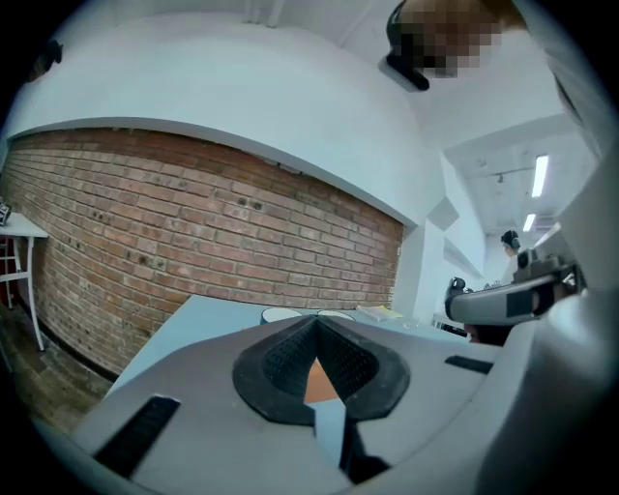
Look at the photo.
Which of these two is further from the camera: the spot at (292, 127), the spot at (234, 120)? The spot at (292, 127)
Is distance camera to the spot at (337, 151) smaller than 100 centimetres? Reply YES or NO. YES
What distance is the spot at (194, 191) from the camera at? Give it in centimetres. 50.6 centimetres
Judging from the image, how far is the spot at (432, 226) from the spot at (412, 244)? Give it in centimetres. 23.6 centimetres
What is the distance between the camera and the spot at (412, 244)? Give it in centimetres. 96.4 centimetres
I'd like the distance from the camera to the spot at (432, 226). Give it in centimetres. 94.4 centimetres
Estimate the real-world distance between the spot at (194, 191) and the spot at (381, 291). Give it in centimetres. 122.7 centimetres
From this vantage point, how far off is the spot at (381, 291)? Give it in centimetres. 95.8 centimetres
